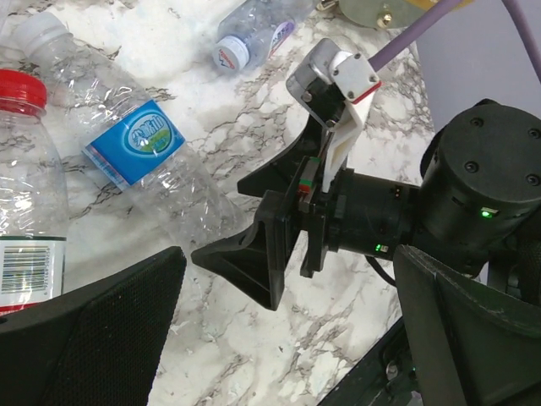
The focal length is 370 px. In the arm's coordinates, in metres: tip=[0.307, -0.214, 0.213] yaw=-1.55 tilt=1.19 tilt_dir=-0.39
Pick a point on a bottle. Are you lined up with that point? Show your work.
Bottle: at (5, 185)
Going straight down, the gripper lands at: (114, 258)
Gap right in the image ≈ -0.076 m
Gap up in the image ≈ 0.042 m
Image right, in the arm's axes = (cos(yaw), sin(yaw)) = (cos(-1.55), sin(-1.55)) = (0.021, -1.000)
Image up, in the arm's axes = (-sin(yaw), cos(yaw)) = (1.000, 0.021)
Move = gap right × image right + gap up × image up = -0.076 × (0.021, -1.000) + 0.042 × (1.000, 0.021) = (0.040, 0.077) m
Target = tip + move = (0.307, -0.214) + (0.040, 0.077) = (0.347, -0.137) m
Distance to move = √(0.040² + 0.077²) = 0.087 m
Lined up (within 0.02 m)? 0.087 ≥ 0.02, so no
